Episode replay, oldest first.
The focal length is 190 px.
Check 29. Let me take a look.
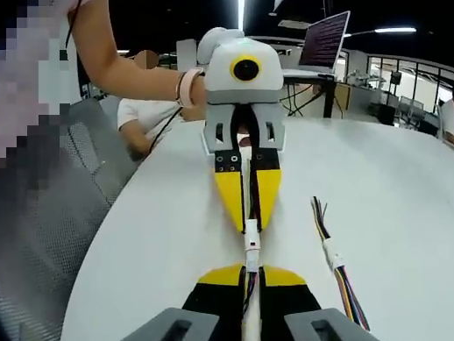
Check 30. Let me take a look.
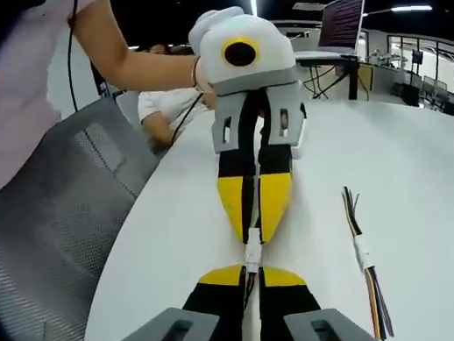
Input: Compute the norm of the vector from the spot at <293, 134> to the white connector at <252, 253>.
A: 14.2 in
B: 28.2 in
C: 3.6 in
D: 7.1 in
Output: C
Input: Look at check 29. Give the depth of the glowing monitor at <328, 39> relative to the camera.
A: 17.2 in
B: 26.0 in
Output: A
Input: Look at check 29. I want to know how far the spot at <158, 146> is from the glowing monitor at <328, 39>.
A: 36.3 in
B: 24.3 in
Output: B
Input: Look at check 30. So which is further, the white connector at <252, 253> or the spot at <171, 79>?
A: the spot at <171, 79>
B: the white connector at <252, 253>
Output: A
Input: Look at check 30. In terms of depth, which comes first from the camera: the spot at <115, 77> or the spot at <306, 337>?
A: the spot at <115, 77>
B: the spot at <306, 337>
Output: B
